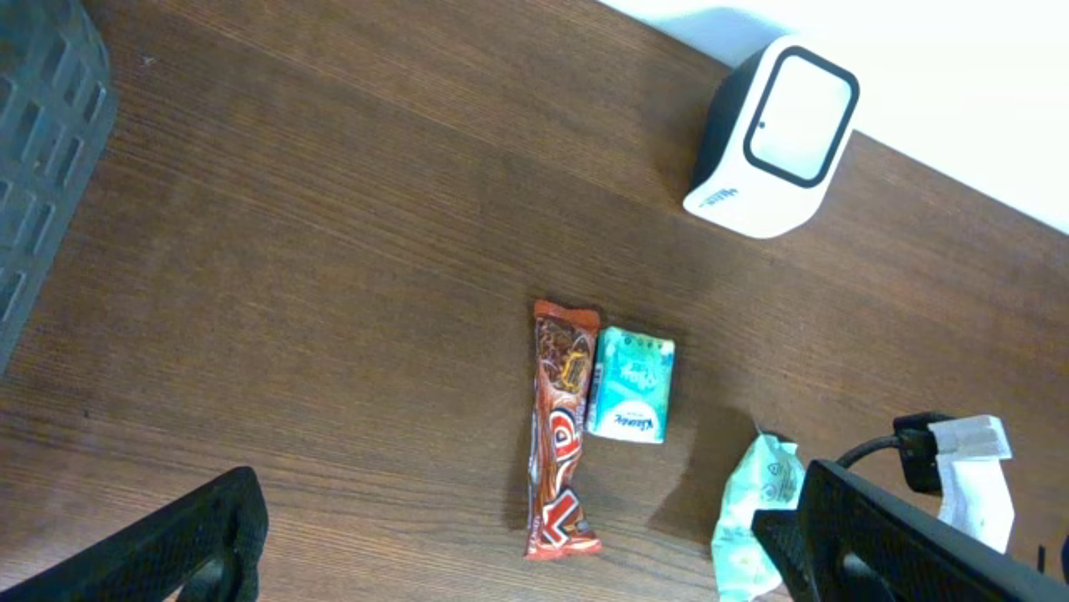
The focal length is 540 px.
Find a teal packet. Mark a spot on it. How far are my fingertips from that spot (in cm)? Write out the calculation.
Where the fingertips would meet: at (531, 495), depth ≈ 9.5 cm
Teal packet: at (637, 357), depth ≈ 38.1 cm
Ahead = object depth − fingertip depth = 38.1 − 9.5 = 28.6 cm
Right of the fingertips ≈ 7.1 cm
Down from the fingertips ≈ 0.4 cm
Distance = √(ahead² + right² + down²) = √(28.6² + 7.1² + 0.4²) = 29.5 cm
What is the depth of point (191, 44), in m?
0.346
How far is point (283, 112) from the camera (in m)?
0.359
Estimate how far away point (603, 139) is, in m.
0.428
